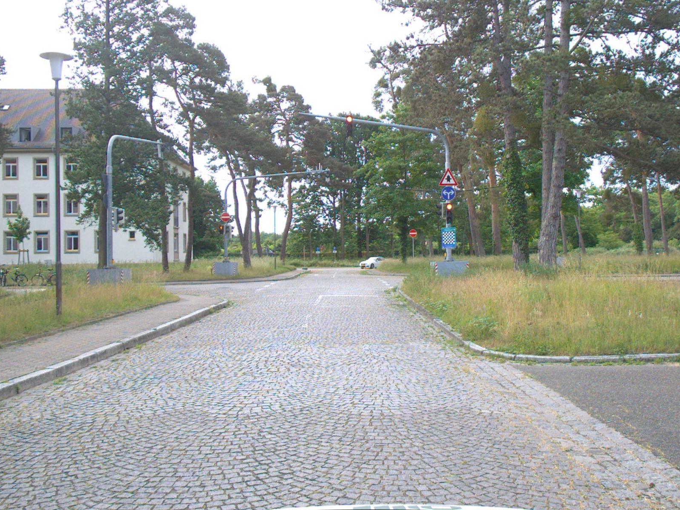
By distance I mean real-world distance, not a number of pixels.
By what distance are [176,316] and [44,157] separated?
2320 inches

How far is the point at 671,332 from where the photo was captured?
408 inches

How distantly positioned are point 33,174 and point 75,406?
226ft

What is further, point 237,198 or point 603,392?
point 237,198

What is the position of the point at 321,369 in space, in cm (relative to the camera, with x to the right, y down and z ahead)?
(-24, 145, 911)

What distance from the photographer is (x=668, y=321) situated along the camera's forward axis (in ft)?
35.9

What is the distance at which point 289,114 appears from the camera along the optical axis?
234ft

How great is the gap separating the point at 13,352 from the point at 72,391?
348cm

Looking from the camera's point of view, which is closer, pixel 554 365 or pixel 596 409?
pixel 596 409

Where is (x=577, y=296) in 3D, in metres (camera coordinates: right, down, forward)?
(4.71, 0.78, 13.42)

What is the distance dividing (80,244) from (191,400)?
66.8m

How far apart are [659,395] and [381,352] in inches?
175

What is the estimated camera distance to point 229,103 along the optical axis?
4988cm

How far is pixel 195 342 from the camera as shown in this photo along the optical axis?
13137 mm

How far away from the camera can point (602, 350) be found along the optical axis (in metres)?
10.0

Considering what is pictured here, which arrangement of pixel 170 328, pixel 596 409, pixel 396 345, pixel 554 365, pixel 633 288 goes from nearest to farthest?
pixel 596 409, pixel 554 365, pixel 396 345, pixel 633 288, pixel 170 328

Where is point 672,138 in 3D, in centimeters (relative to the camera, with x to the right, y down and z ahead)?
(1263, -422, 2550)

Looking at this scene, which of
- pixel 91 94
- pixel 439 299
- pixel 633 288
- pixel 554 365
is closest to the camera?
pixel 554 365

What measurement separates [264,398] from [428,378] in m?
2.12

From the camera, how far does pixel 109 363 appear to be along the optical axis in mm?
10912

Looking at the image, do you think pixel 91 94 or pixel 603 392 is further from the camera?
pixel 91 94

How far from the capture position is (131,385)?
8.62 m

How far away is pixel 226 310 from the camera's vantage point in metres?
20.9
